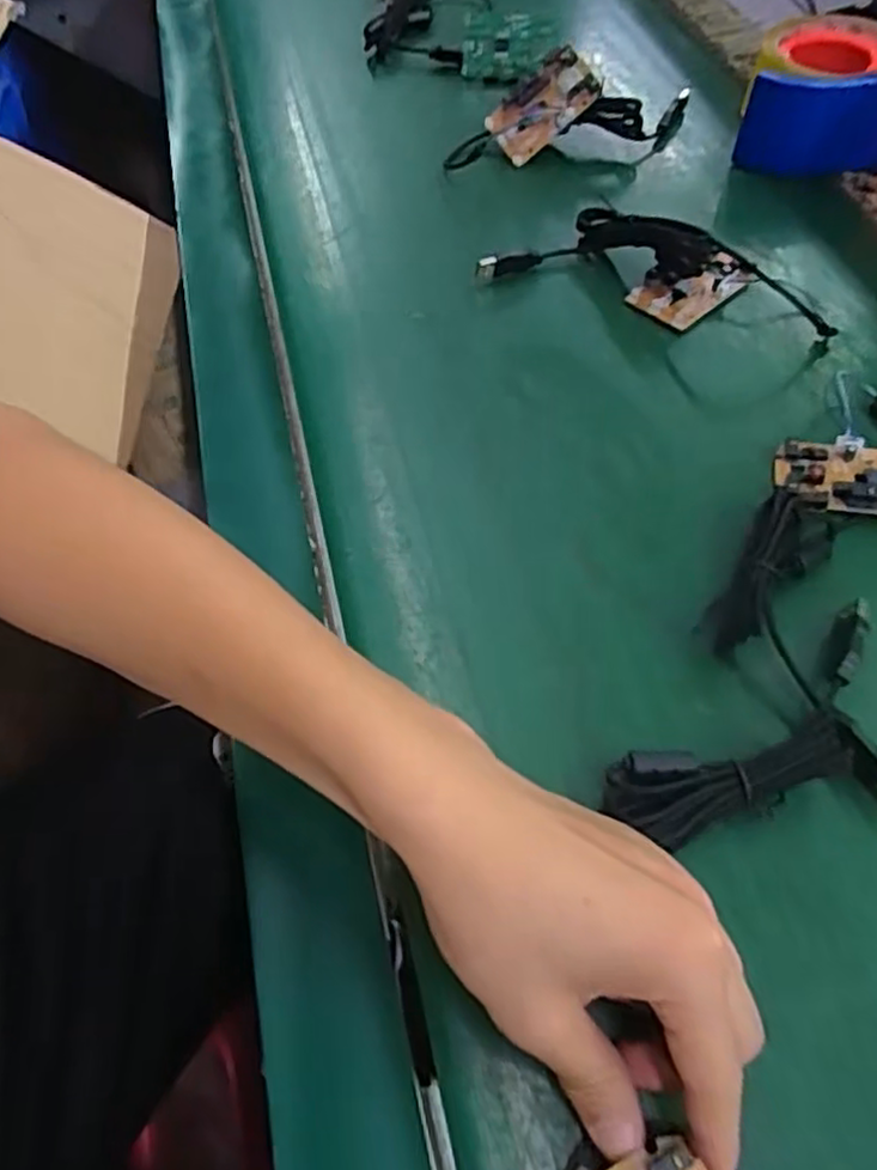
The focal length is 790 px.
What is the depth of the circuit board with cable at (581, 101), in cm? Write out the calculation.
Edges: (460, 143), (676, 134)
Actual size ≈ 16.2 cm
Size in pixels = sqrt((676 - 460)^2 + (143 - 134)^2) = 216 px
Depth = focal length * actual size / size in pixels = 790 * 16.2 / 216 = 59.2 cm
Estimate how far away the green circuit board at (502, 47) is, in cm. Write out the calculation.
Edges: (459, 46), (556, 46)
Actual size ≈ 8.0 cm
Size in pixels = 556 - 459 = 97 px
Depth = focal length * actual size / size in pixels = 790 * 8.0 / 97 = 65.2 cm
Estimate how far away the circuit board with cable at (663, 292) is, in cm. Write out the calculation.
Edges: (497, 255), (825, 344)
Actual size ≈ 21.3 cm
Size in pixels = sqrt((825 - 497)^2 + (344 - 255)^2) = 340 px
Depth = focal length * actual size / size in pixels = 790 * 21.3 / 340 = 49.5 cm
